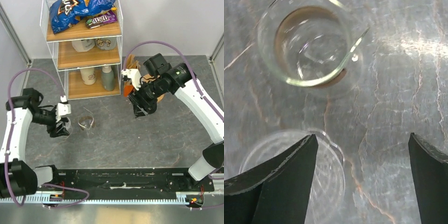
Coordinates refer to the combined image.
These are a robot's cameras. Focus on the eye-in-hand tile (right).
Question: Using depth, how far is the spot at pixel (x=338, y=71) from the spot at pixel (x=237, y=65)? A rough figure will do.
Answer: about 196 mm

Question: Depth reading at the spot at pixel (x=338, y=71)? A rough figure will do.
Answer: about 184 mm

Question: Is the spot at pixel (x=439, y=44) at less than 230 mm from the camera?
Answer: no

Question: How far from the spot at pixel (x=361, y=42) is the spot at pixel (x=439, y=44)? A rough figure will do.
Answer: about 104 mm

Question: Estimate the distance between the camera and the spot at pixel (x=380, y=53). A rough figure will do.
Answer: about 305 mm

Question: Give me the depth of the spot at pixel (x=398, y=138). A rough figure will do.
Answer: about 307 mm

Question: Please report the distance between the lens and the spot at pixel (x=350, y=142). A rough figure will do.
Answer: about 314 mm

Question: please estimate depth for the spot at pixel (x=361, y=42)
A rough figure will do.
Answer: about 307 mm

